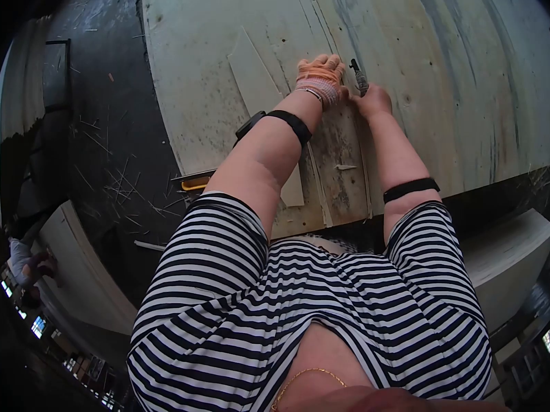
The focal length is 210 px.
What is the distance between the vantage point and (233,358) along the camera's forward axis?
12.8cm

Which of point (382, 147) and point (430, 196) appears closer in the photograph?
point (430, 196)

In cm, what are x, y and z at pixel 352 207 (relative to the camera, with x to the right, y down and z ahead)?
(20.0, 0.2, 52.5)

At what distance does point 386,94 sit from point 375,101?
0.150 ft

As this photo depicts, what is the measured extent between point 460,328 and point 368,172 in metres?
0.440

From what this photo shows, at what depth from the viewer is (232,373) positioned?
121mm

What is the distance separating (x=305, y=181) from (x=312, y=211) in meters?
0.084

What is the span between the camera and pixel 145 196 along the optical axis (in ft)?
4.563

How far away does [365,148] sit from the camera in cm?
47.2

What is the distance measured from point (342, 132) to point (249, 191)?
32.8 cm

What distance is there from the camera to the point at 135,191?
4.538 feet

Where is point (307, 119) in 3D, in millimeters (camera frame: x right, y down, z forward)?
(50, -136, 310)

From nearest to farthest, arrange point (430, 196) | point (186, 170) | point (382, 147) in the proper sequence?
point (430, 196) → point (382, 147) → point (186, 170)

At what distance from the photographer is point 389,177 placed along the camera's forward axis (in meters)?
0.293

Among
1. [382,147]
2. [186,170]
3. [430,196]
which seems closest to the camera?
[430,196]

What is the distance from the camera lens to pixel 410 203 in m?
0.258

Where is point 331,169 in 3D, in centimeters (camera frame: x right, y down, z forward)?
(13.7, -8.9, 49.9)

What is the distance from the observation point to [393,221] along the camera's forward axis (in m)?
0.287

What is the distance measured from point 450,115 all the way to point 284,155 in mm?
508

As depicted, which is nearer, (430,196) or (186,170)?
(430,196)

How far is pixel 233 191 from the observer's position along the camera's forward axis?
237 millimetres

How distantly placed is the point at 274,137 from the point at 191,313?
230 mm
